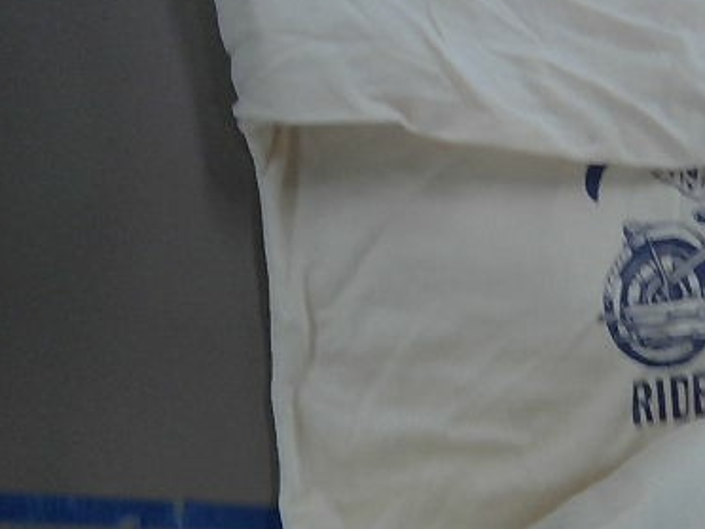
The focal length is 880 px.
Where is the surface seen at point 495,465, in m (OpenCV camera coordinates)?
(0.052, 0.073, 0.319)

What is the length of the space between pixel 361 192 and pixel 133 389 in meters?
0.11

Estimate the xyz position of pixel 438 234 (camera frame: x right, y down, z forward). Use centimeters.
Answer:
(3.2, -1.1, 32.2)

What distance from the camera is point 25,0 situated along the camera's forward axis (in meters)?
0.32

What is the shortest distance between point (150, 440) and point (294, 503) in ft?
0.18

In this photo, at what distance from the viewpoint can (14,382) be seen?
1.033 feet

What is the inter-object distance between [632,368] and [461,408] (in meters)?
0.07

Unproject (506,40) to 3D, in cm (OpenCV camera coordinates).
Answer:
(5.7, -8.3, 32.2)

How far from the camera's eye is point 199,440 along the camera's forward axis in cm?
31.8

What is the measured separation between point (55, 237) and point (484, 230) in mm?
151

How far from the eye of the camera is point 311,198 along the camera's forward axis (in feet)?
1.05

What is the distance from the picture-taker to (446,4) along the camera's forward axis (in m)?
0.32

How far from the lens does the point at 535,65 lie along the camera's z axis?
1.059 ft

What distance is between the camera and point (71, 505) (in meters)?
0.31

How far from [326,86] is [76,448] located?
0.15 meters

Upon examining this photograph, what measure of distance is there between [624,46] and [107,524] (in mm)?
255

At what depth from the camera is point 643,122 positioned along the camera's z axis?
0.33 m

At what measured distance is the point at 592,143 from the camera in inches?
12.80
